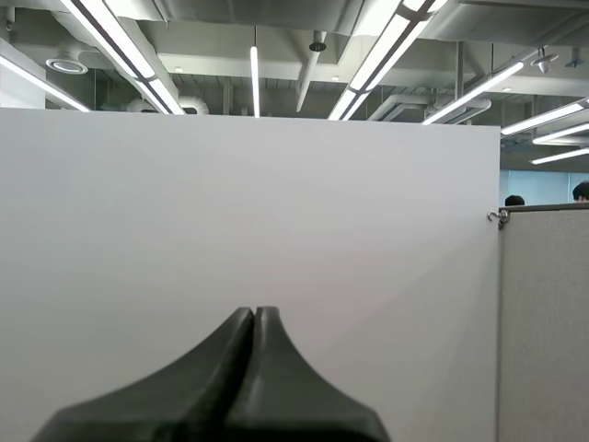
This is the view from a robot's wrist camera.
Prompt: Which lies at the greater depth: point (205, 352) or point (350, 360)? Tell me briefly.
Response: Out of point (205, 352) and point (350, 360), the one further from the camera is point (350, 360).

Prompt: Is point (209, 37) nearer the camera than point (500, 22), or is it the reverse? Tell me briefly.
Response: For point (209, 37) versus point (500, 22), closer to the camera is point (500, 22).

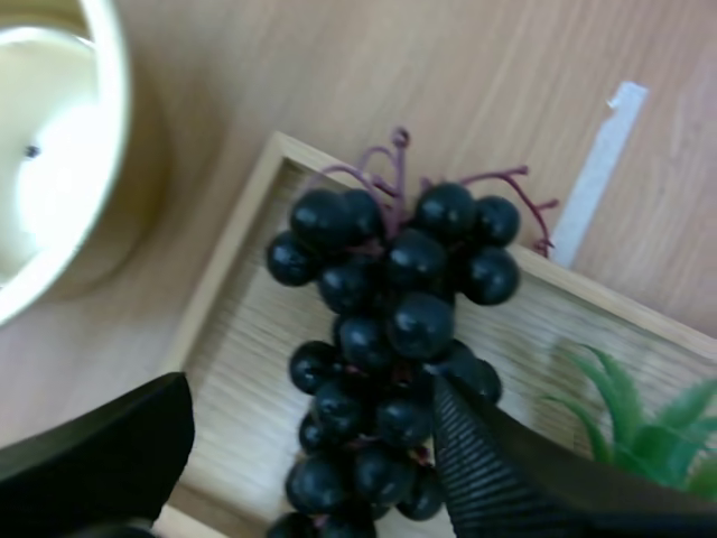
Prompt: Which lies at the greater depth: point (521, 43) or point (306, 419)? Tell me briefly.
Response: Out of point (521, 43) and point (306, 419), the one further from the camera is point (521, 43).

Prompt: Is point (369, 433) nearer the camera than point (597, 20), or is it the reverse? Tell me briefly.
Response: For point (369, 433) versus point (597, 20), closer to the camera is point (369, 433).

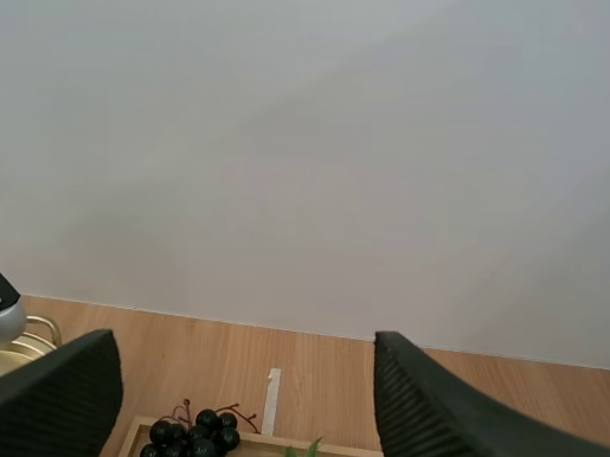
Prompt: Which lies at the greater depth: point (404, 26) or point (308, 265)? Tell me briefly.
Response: Out of point (404, 26) and point (308, 265), the one further from the camera is point (308, 265).

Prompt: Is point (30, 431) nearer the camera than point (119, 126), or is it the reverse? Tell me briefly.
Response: For point (30, 431) versus point (119, 126), closer to the camera is point (30, 431).

